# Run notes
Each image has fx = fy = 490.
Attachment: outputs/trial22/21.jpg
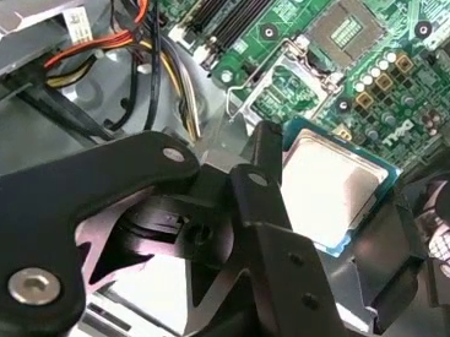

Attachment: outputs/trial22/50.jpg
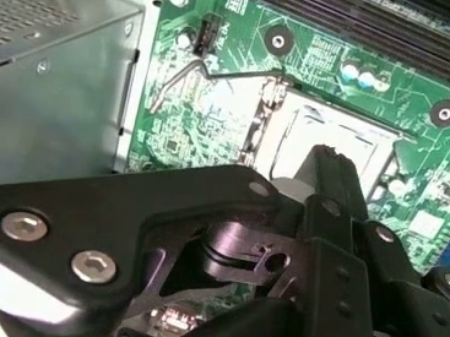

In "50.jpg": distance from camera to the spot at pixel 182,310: 272 millimetres
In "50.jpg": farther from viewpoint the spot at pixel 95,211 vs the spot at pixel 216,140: the spot at pixel 216,140
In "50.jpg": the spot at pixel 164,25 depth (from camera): 211 millimetres
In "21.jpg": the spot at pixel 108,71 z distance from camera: 376 millimetres
